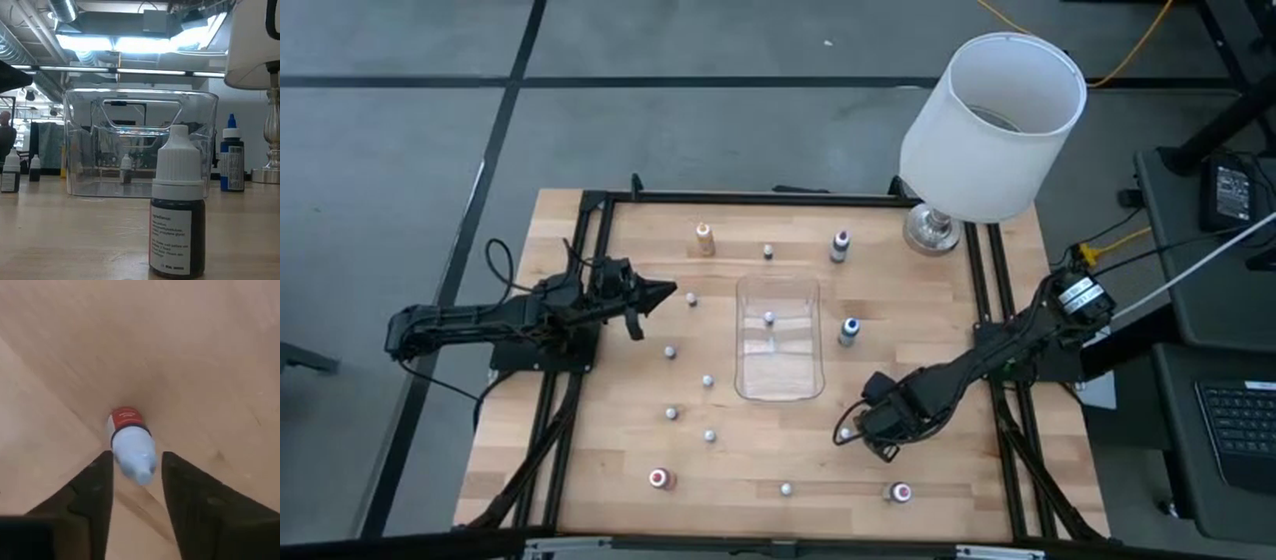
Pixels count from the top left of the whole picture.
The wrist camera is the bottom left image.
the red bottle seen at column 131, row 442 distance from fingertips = 0.013 meters
